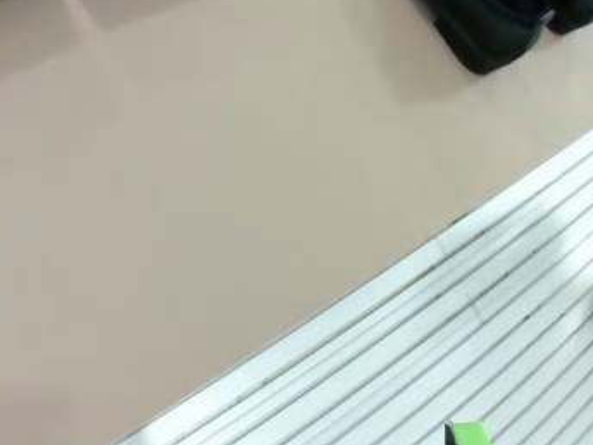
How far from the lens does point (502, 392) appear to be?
70.4 centimetres

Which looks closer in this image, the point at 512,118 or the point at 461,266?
the point at 512,118

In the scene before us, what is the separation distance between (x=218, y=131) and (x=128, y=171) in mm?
79

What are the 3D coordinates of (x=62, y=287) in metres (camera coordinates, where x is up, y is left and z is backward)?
(-0.044, 0.165, -0.420)

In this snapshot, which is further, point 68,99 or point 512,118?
point 512,118

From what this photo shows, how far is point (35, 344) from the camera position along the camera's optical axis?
0.40 m

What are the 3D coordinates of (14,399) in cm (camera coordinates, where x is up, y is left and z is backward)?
(-11.9, 19.4, -38.9)

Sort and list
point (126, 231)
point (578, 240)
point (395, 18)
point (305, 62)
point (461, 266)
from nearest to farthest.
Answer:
point (126, 231)
point (305, 62)
point (395, 18)
point (461, 266)
point (578, 240)

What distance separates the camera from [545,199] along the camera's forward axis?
792 mm

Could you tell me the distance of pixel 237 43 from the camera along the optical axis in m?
0.52

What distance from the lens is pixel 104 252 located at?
437 mm

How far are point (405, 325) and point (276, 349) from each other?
0.15 m

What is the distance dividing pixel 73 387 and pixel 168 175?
17.2cm

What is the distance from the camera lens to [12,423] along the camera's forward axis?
1.261 ft

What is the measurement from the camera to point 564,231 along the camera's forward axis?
0.79 meters

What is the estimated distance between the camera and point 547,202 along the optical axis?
2.600ft

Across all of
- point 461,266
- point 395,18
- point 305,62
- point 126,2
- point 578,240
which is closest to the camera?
point 126,2

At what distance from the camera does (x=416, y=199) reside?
0.55 metres

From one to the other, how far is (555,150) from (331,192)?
10.99 inches

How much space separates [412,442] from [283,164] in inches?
13.60

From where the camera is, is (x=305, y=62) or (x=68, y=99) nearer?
(x=68, y=99)

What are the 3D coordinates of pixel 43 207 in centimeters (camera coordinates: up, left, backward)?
(1.3, 18.1, -42.7)

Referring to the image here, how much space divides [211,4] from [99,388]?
32.9cm
